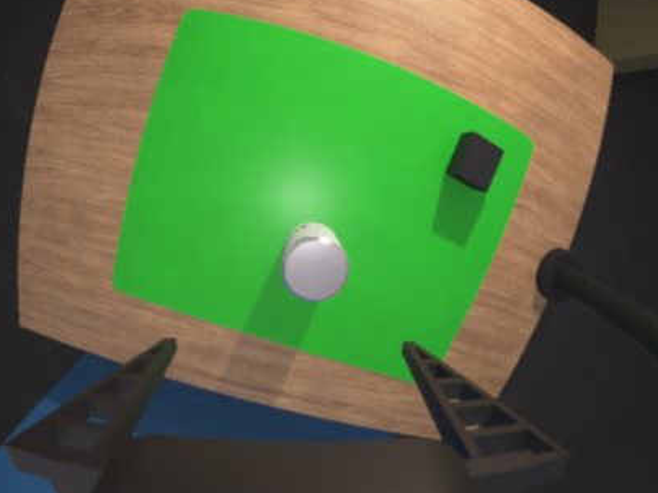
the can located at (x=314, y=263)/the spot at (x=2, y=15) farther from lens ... The spot at (x=2, y=15)
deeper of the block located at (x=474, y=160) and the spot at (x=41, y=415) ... The spot at (x=41, y=415)
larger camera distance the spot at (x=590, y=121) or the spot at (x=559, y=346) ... The spot at (x=559, y=346)
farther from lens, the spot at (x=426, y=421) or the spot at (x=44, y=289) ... The spot at (x=426, y=421)
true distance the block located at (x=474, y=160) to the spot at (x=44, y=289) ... 68.1 cm
